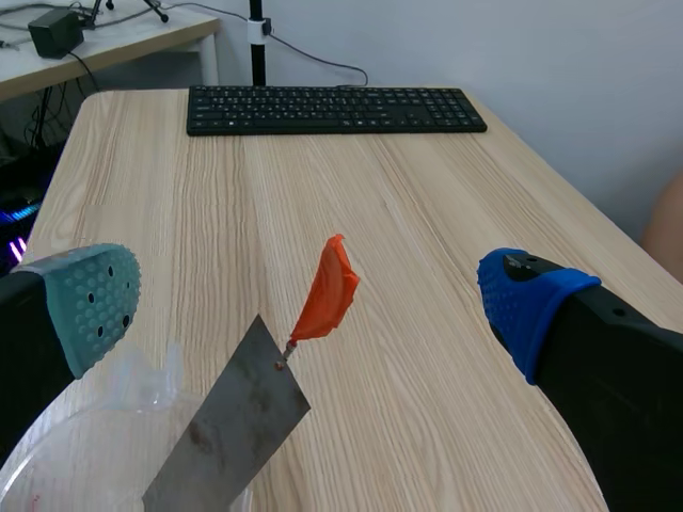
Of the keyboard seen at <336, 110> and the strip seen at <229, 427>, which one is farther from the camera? The keyboard
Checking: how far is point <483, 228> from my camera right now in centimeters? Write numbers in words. Forty-four centimetres
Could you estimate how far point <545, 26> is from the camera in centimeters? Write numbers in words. Sixty-one centimetres
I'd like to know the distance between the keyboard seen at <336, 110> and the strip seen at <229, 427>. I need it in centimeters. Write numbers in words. Forty-nine centimetres
